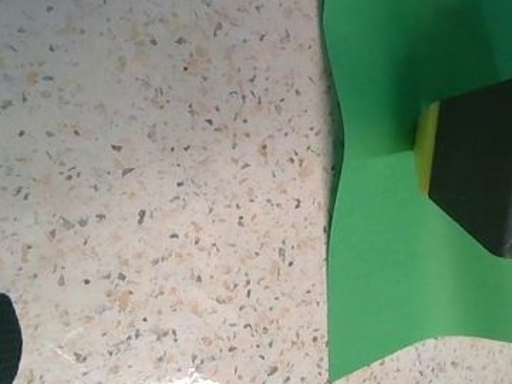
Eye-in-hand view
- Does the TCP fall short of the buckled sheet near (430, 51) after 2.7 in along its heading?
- yes
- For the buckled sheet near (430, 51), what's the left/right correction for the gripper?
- Approximately 63 mm to the right.
